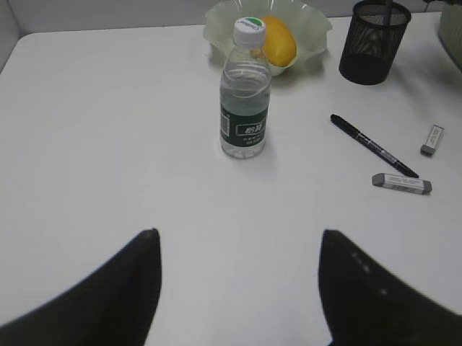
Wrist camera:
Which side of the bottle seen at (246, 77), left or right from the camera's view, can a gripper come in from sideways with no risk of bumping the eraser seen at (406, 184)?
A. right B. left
B
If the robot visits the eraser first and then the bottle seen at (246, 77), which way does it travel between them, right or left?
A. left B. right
A
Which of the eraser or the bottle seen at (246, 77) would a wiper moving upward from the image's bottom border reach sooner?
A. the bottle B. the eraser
B
